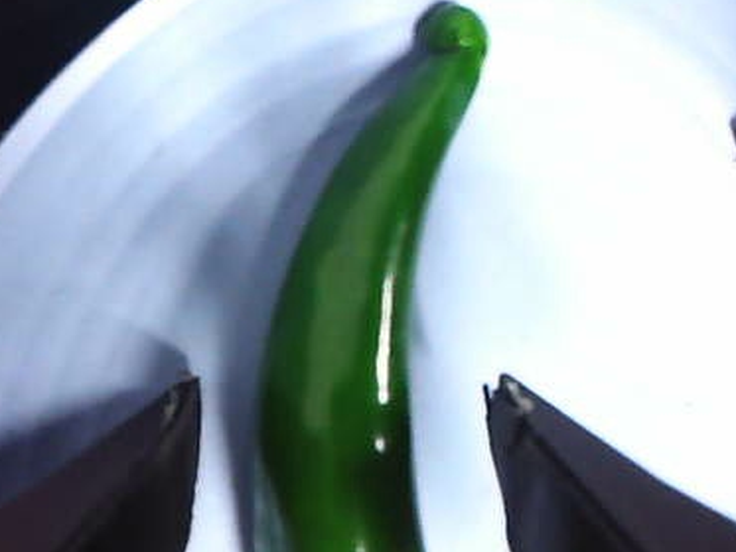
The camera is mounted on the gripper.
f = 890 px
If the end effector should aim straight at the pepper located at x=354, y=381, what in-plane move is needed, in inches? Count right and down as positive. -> 0.0, -0.3
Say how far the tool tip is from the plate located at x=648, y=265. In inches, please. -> 3.5
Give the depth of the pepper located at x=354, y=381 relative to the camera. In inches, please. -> 4.9
